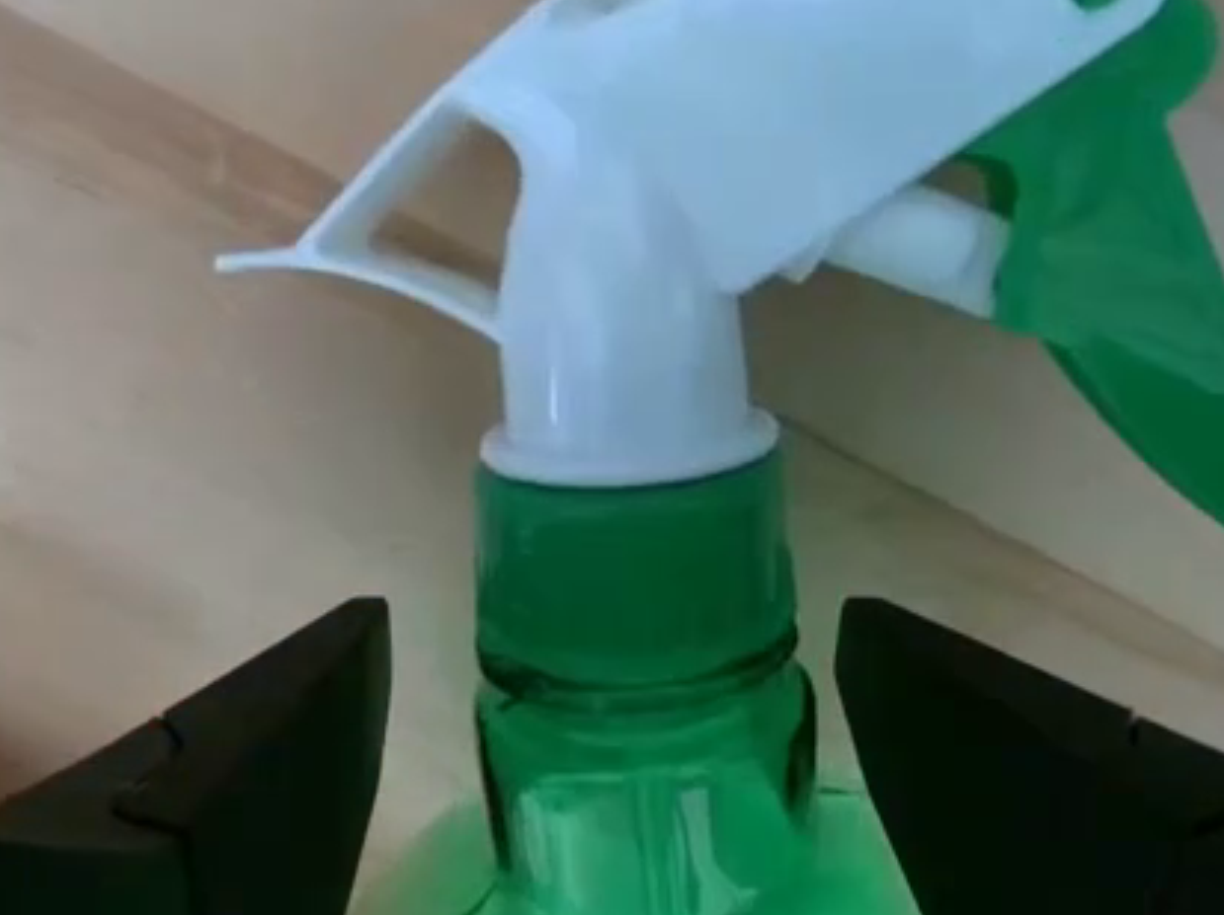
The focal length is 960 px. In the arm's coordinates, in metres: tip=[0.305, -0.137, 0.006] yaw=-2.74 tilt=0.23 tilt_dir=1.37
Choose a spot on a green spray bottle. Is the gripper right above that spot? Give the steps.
Green spray bottle: pixel (623, 652)
Spot straight below the gripper: (624, 649)
Offset right in the picture ≈ 0.000 m
Offset up in the picture ≈ 0.016 m
Picture right, in the arm's axes = (cos(yaw), sin(yaw)) = (cos(-2.74), sin(-2.74)) = (-0.920, -0.391)
Picture up, in the arm's axes = (-sin(yaw), cos(yaw)) = (0.391, -0.920)
Move = offset right × picture right + offset up × picture up = 0.000 × (-0.920, -0.391) + 0.016 × (0.391, -0.920) = (0.006, -0.015) m
New position = tip + move = (0.305, -0.137) + (0.006, -0.015) = (0.311, -0.152) m
Distance to move = √(0.006² + (-0.015)²) = 0.016 m
Lined up (within 0.02 m)? 0.016 < 0.02, so yes
